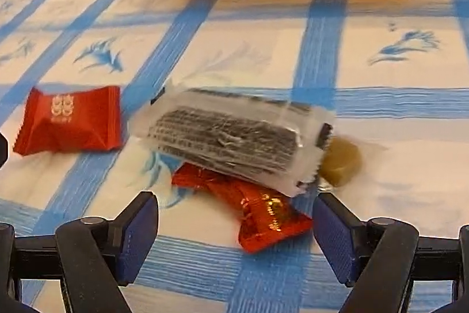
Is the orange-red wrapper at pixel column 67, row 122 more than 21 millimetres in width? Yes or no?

yes

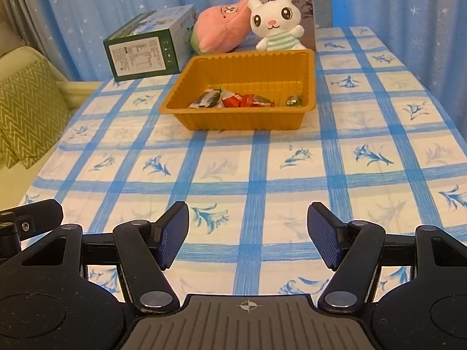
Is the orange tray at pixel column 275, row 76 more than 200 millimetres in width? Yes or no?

yes

